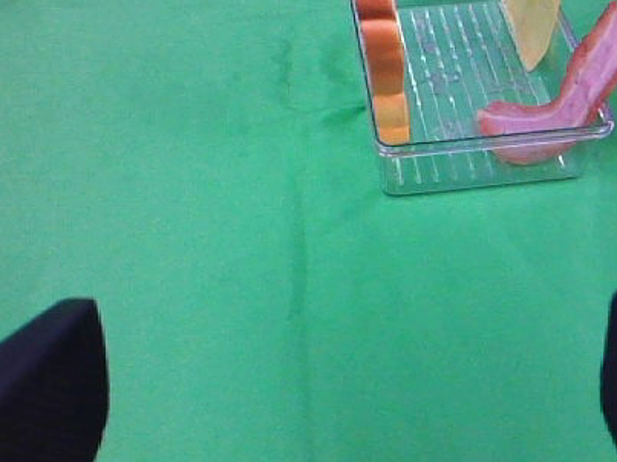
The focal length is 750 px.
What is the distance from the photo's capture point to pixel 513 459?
1.167 feet

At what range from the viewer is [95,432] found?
12.1 cm

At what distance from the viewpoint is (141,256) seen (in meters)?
0.431

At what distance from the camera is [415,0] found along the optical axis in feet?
1.775

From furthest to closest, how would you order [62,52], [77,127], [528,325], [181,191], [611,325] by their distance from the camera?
[62,52], [77,127], [181,191], [528,325], [611,325]

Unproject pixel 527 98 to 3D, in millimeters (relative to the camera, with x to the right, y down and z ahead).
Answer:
(143, -86, 480)

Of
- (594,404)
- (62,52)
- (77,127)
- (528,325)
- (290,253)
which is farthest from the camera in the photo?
(62,52)

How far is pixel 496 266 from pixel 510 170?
6.5 centimetres

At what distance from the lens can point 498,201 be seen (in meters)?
0.437

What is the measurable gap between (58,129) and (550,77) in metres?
0.320

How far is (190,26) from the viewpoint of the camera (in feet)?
1.768

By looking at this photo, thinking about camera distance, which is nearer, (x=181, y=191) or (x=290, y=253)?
(x=290, y=253)

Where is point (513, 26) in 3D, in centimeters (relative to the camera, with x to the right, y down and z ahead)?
(14.4, -14.3, 51.3)

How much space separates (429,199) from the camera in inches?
17.32

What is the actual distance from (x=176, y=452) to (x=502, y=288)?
0.597 ft

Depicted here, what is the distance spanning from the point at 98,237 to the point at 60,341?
34.4 centimetres

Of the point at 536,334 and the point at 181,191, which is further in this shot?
the point at 181,191

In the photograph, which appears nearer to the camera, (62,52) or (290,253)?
(290,253)

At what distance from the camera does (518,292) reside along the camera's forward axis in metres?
0.402

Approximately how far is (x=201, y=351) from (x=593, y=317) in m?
0.202

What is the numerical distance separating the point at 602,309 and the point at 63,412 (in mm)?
341

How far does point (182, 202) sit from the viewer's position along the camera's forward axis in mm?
450

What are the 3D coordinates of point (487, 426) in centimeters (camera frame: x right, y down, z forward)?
(8.5, 9.1, 36.5)
